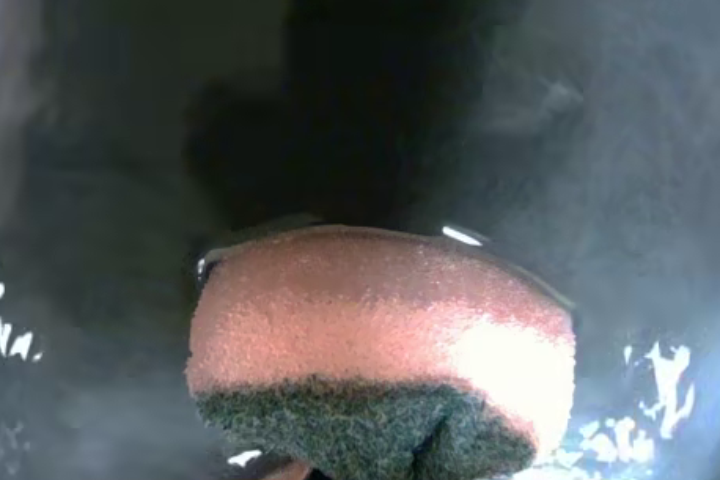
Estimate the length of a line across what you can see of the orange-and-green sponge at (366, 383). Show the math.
True size ≈ 5.8 cm
Edge pixels: (189, 358), (568, 412)
Apparent size = √((568 - 189)² + (412 - 358)²) = 383 px
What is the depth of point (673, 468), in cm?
10.2
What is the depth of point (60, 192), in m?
0.074
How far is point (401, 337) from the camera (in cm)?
6.7
